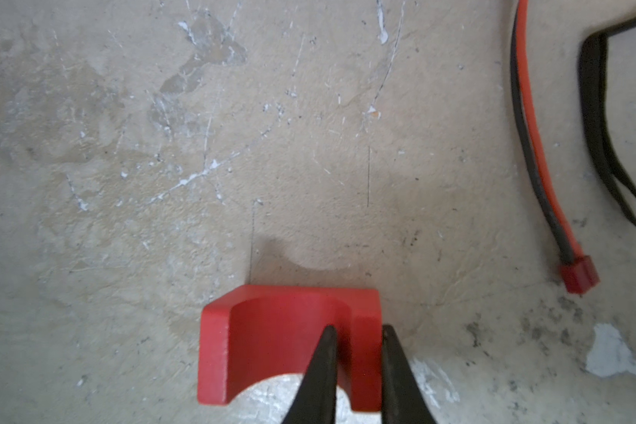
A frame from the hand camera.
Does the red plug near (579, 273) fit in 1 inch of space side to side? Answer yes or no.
yes

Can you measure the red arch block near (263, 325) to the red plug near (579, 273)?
5.0 inches

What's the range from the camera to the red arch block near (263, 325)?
3.9 inches

